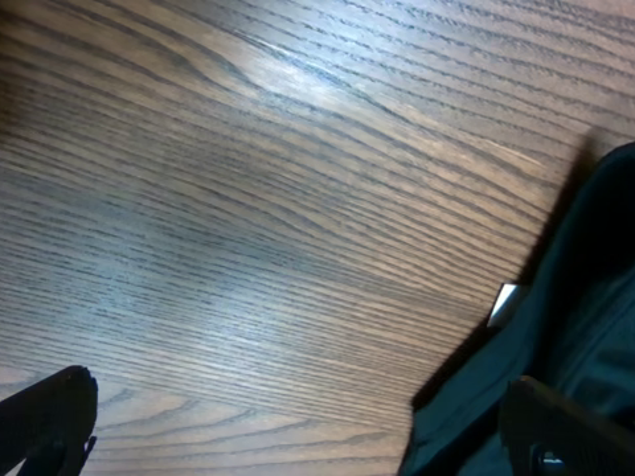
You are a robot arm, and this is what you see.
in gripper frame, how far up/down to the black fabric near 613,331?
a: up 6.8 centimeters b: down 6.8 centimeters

b

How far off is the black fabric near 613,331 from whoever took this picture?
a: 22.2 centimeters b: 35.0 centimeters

a

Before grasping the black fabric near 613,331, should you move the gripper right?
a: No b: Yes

b

